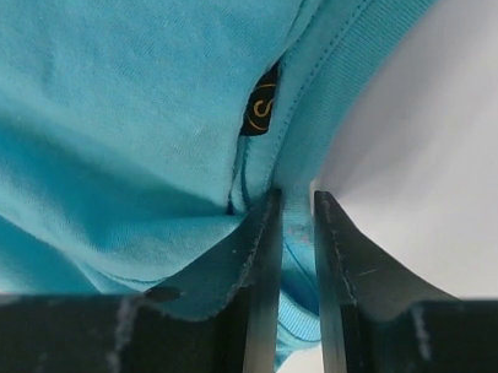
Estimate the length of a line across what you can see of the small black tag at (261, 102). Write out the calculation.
True size ~ 1.9 cm
Endpoints: (253, 135), (270, 69)
Apparent size = sqrt((270 - 253)**2 + (135 - 69)**2) = 68 px
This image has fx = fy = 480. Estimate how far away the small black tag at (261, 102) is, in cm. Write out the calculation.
Depth = focal length * true size / apparent size = 480 * 1.9 / 68 = 13.4 cm
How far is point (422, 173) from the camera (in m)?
0.146
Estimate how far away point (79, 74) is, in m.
0.122
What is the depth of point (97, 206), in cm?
15.0
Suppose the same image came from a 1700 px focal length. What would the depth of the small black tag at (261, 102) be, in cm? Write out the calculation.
Depth = focal length * true size / apparent size = 1700 * 1.9 / 68 = 47.5 cm
